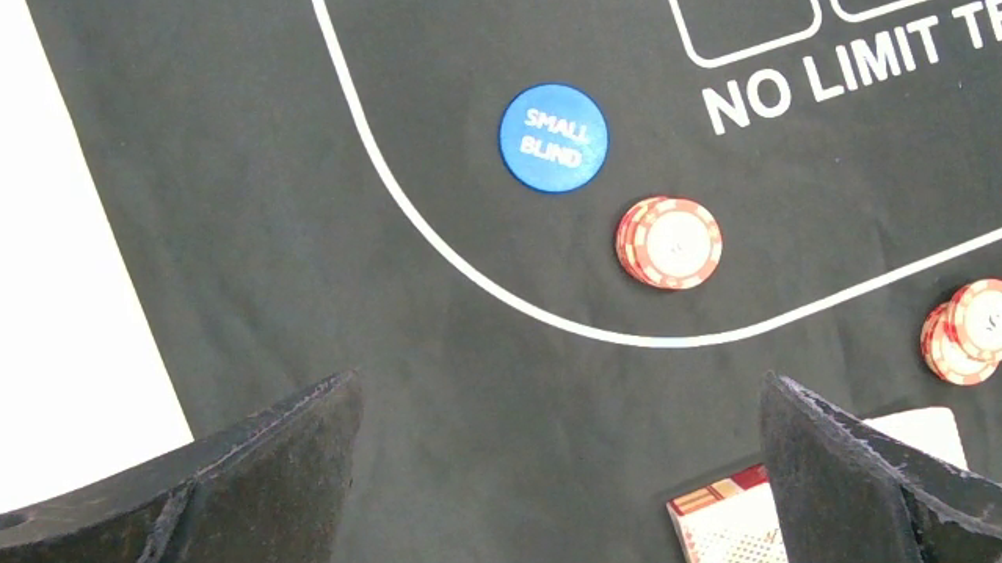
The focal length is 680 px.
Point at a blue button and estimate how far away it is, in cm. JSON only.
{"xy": [554, 127], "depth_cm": 30.0}
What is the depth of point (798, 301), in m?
0.324
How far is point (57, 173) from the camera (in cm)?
27.1
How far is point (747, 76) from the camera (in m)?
0.319
